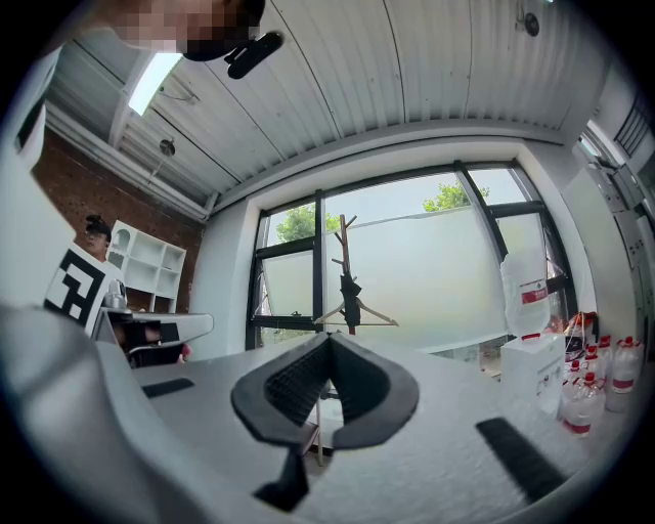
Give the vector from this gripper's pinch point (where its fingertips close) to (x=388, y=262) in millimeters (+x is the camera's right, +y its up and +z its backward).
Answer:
(548, 18, -1234)

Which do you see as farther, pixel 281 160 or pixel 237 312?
pixel 281 160

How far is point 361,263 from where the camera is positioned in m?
1.434

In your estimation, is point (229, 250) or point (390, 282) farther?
point (229, 250)

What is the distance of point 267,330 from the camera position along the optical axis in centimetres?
173.6

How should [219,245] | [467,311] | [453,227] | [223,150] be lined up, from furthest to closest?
[219,245] → [223,150] → [453,227] → [467,311]

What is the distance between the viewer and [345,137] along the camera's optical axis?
4.682 ft

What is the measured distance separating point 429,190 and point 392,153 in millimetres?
559

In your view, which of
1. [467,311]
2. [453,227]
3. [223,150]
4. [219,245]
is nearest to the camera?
[467,311]

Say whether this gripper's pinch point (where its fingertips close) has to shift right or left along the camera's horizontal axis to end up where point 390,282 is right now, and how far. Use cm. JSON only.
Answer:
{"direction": "right", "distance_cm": 54.6}

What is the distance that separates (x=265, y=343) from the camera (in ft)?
5.589

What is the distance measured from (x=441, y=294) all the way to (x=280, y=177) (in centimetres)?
209.1

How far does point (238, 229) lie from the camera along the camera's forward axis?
179.0 cm

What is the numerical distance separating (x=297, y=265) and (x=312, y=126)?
1.530 metres

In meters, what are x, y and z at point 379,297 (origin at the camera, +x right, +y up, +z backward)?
(0.440, -0.336, -1.282)

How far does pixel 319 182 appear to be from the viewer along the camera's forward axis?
1719mm

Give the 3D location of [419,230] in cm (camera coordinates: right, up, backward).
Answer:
(84.5, 26.0, -131.1)

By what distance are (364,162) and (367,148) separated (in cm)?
14.7

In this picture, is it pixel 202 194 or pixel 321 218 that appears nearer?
pixel 321 218

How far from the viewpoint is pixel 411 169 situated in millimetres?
1466

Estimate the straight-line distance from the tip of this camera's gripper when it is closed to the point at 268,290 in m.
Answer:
1.902

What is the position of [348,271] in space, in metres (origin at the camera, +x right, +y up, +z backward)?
(0.098, -0.064, -0.745)

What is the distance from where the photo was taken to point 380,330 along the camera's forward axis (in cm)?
119.3

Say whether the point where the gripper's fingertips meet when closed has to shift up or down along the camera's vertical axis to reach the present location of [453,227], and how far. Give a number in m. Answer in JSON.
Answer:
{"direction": "up", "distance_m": 0.338}

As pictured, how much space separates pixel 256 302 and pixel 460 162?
9.311 ft

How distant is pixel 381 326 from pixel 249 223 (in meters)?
1.948

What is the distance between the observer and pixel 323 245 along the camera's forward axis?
5.277 feet
